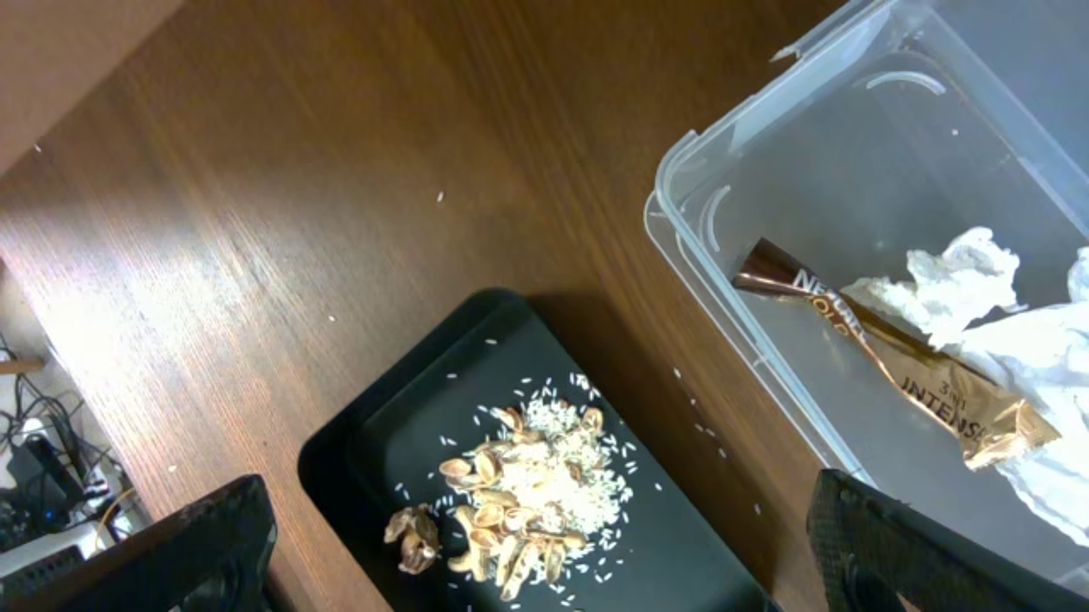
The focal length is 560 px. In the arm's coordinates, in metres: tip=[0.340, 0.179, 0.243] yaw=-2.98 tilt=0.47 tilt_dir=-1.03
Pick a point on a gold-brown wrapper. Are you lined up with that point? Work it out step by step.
Gold-brown wrapper: at (992, 419)
Spot straight below the gripper: (620, 355)
Error right in the image ≈ 0.187 m
Error up in the image ≈ -0.023 m
Image right, in the arm's axes = (cos(yaw), sin(yaw)) = (cos(-2.98), sin(-2.98)) = (-0.987, -0.161)
Image up, in the arm's axes = (-sin(yaw), cos(yaw)) = (0.161, -0.987)
Move = error right · image right + error up · image up = 0.187 · (-0.987, -0.161) + (-0.023) · (0.161, -0.987) = (-0.188, -0.007) m
Target = tip + move = (0.340, 0.179) + (-0.188, -0.007) = (0.152, 0.172) m
Length of the move = √((-0.188)² + (-0.007)²) = 0.188 m
Lined up (within 0.02 m)? 0.188 ≥ 0.02, so no
